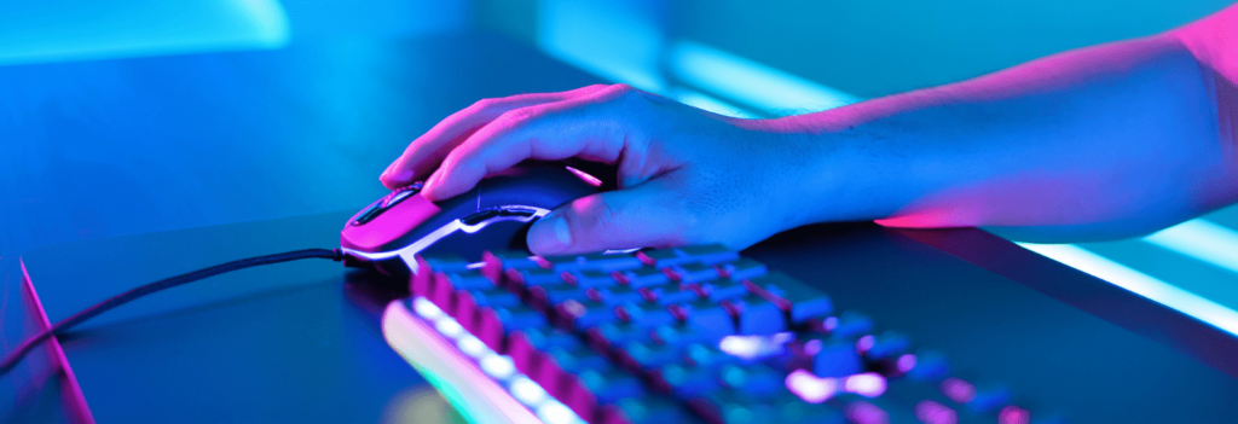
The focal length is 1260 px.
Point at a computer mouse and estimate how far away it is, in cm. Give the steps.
Pixel: (458, 219)
Edge pixels: (345, 249), (600, 181)
Size in pixels = √((600 - 345)² + (249 - 181)²) = 264 px
True size ≈ 11.0 cm
Distance from the camera = focal length × true size / size in pixels = 1260 × 11.0 / 264 = 52.5 cm
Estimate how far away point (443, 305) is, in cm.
43.4
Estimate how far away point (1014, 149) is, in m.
0.602
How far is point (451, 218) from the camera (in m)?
0.519
